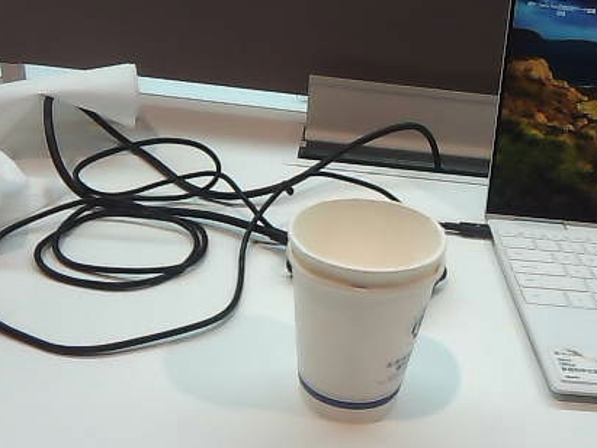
What's the camera's distance to point (247, 73) in inches?
28.7

Which would the camera see as farther away: the white paper cup near (363, 306) or point (472, 191)?
point (472, 191)

What's the z-distance of point (74, 426) from the camera in inches?
12.5

Please determine how far apart point (594, 250) and the white paper cup near (363, 306) are. I need it in inches.
11.1

Check whether the distance from the camera to point (337, 210) is below 9.6 in.
no

Say which is nearer to the lens: point (594, 250) or point (530, 386).
point (530, 386)

Let me check the distance from point (247, 73) to point (407, 293). I need it in inches.
19.5

